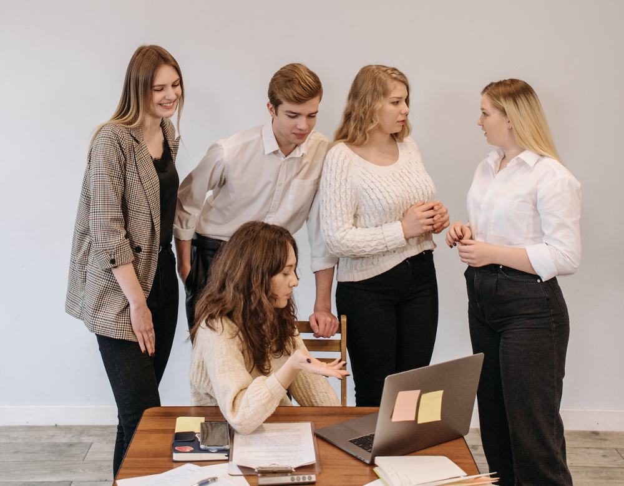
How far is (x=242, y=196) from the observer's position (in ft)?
7.48

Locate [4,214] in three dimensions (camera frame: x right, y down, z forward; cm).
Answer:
(-149, -14, 292)

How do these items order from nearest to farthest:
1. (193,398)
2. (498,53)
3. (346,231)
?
(193,398) < (346,231) < (498,53)

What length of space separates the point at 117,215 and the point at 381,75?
102cm

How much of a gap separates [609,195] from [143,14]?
7.66 ft

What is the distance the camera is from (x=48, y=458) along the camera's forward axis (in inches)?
109

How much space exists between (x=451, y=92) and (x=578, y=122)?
24.1 inches

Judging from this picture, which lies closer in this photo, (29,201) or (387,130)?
(387,130)

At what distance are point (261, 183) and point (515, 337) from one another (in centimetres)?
105

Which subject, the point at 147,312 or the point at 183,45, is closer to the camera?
the point at 147,312

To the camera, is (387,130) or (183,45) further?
(183,45)

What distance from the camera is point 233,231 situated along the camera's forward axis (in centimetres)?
232

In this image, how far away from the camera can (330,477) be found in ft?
4.22

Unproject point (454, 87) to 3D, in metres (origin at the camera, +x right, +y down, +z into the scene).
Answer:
(0.66, -0.73, 2.80)

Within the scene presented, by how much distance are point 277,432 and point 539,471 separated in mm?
1011

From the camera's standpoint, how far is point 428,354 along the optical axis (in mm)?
2217

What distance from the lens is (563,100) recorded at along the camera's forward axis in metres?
2.80

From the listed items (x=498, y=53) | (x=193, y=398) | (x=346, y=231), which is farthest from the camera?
(x=498, y=53)

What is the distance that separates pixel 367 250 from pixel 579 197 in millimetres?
702

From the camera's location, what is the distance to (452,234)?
2.09 m

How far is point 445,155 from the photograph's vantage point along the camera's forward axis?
2.87 metres

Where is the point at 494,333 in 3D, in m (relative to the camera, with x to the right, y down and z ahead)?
(0.63, 0.31, 2.07)

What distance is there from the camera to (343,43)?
9.06 feet
